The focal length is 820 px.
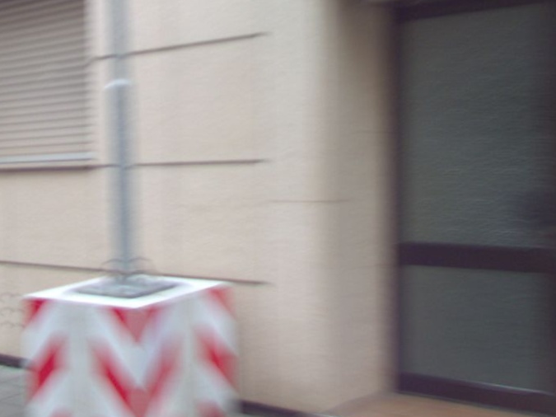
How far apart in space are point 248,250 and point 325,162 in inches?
25.9

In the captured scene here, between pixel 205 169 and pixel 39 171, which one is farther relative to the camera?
pixel 39 171

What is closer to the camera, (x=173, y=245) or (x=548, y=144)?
(x=548, y=144)

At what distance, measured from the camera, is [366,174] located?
4.71 meters

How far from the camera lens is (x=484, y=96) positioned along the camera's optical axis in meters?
4.65

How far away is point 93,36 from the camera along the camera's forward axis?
17.9ft

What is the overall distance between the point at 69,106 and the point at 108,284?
5.14ft

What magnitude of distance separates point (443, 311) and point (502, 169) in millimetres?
833

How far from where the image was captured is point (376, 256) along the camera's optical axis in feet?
15.7

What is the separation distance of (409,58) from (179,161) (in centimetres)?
140

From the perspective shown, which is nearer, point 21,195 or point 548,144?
point 548,144

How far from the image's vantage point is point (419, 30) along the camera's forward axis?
4.75m

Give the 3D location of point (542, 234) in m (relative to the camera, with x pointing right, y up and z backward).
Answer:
(1.30, -0.12, -4.54)

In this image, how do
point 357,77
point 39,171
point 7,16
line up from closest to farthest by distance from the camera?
point 357,77 < point 39,171 < point 7,16

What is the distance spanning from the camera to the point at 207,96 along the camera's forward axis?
473 centimetres

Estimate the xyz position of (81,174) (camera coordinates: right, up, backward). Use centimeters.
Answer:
(-127, 21, -524)

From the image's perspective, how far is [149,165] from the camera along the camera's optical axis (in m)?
4.60

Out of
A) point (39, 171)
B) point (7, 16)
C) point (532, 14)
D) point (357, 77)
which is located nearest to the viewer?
point (532, 14)

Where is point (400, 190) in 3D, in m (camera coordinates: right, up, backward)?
(0.67, 0.10, -4.88)

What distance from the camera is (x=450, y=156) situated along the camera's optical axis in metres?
4.75

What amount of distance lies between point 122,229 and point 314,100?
121cm

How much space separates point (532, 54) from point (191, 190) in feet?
6.24

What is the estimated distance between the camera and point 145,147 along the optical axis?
491 centimetres
